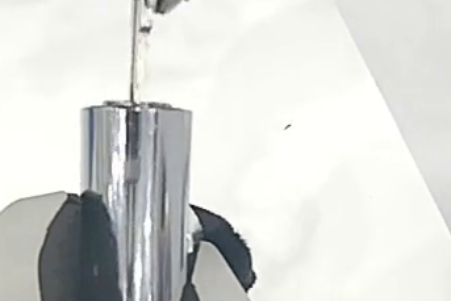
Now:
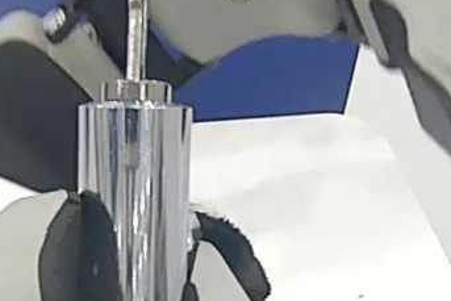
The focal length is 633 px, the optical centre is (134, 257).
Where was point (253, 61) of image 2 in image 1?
out of view
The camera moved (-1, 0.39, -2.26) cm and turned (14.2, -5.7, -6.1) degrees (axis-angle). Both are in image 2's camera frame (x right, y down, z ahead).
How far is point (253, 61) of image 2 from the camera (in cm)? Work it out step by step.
Same point in image 1: out of view, so can't triangulate
Depth by eye ≈ 63.9 cm
